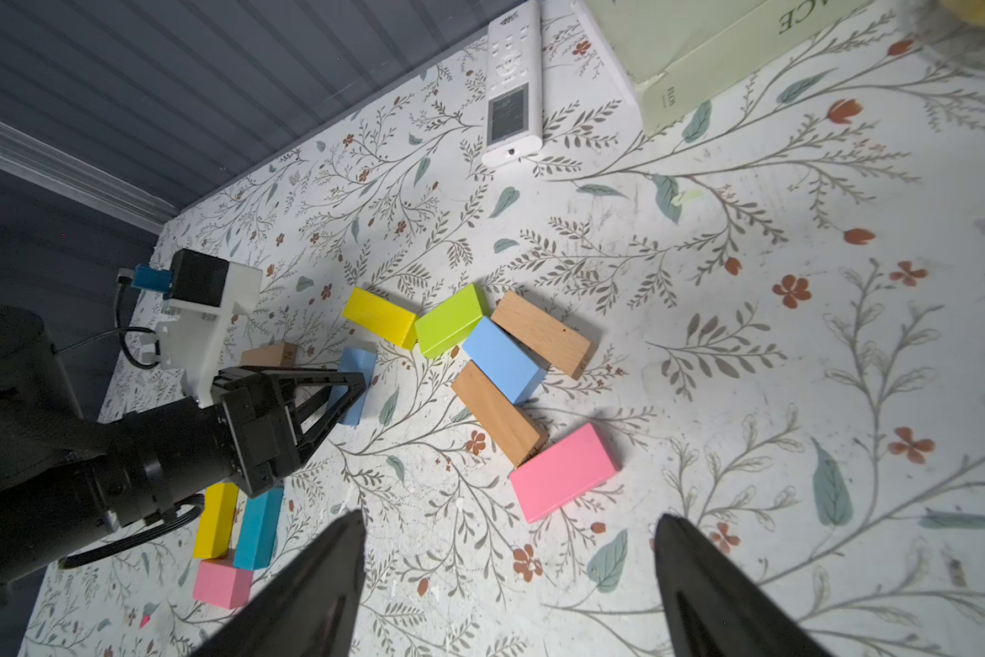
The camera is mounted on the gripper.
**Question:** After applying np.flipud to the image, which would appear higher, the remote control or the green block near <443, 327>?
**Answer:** the green block

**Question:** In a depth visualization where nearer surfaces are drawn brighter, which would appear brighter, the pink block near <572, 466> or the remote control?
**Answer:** the pink block

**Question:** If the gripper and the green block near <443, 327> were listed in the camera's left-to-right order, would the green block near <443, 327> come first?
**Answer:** yes

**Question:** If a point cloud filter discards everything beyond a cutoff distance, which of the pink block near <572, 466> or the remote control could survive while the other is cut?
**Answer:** the pink block

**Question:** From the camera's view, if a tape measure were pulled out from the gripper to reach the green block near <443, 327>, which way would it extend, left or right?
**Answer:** left

